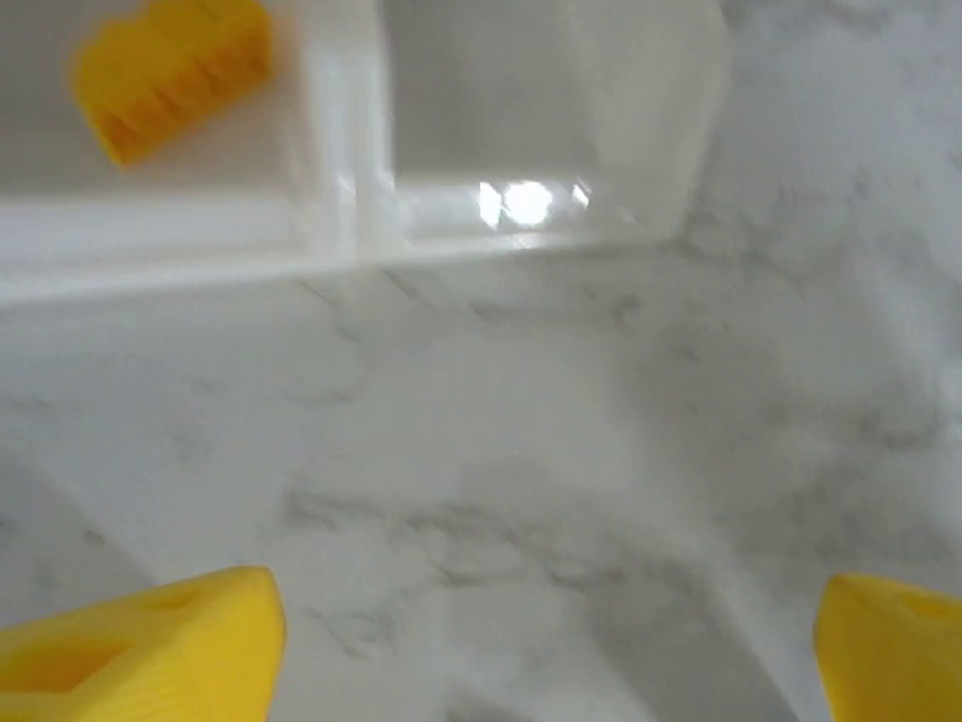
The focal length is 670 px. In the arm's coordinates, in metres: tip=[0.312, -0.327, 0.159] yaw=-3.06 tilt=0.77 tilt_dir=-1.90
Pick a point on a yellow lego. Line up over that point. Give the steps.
Yellow lego: pixel (171, 68)
Where the gripper would land: (397, 552)
Offset right in the image ≈ -0.079 m
Offset up in the image ≈ 0.142 m
Image right, in the arm's axes = (cos(yaw), sin(yaw)) = (cos(-3.06), sin(-3.06)) = (-0.997, -0.082)
Image up, in the arm's axes = (-sin(yaw), cos(yaw)) = (0.082, -0.997)
Move = offset right × image right + offset up × image up = -0.079 × (-0.997, -0.082) + 0.142 × (0.082, -0.997) = (0.090, -0.135) m
Target = tip + move = (0.312, -0.327) + (0.090, -0.135) = (0.402, -0.462) m
Length of the move = √(0.090² + (-0.135)²) = 0.162 m
Lined up before the move (within 0.02 m)? 0.162 ≥ 0.02, so no
